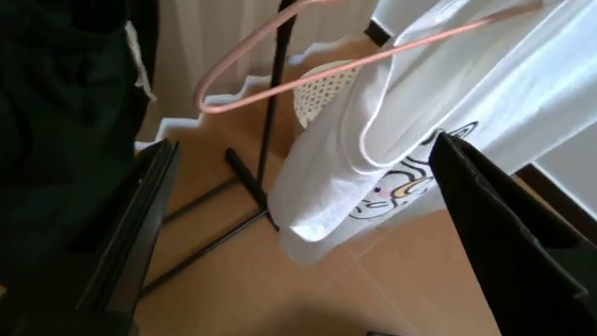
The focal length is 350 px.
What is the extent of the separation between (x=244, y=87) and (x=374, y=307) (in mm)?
930

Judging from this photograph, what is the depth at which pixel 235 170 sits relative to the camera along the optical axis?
48.19 inches

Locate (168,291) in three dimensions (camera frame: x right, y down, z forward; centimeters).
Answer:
(-40.5, 38.7, 105.1)

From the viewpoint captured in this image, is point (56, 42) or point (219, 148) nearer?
point (56, 42)

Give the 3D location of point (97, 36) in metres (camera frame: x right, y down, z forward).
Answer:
(-0.175, -0.114, 0.286)

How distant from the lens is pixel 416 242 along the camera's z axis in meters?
1.204

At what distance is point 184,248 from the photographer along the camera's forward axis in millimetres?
1110

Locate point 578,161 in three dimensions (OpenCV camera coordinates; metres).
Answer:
(0.903, -0.023, 1.154)

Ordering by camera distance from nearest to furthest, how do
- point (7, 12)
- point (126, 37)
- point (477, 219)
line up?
point (477, 219) → point (7, 12) → point (126, 37)

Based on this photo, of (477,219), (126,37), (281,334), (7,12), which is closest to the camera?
(477,219)

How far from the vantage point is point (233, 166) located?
4.036 ft

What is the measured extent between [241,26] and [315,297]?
886 millimetres

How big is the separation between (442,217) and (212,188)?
824 millimetres

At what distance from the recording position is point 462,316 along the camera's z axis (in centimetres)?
109.8

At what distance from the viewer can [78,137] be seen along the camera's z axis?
1.022 feet

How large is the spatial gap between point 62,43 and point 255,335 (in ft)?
3.225

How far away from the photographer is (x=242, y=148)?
1.292 m

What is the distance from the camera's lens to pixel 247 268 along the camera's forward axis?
111.6 centimetres

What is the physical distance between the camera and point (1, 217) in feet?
0.843

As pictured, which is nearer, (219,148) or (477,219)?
(477,219)

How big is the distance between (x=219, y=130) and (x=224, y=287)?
58.2 centimetres

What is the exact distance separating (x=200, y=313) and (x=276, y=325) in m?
0.235

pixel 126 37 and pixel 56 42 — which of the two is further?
pixel 126 37
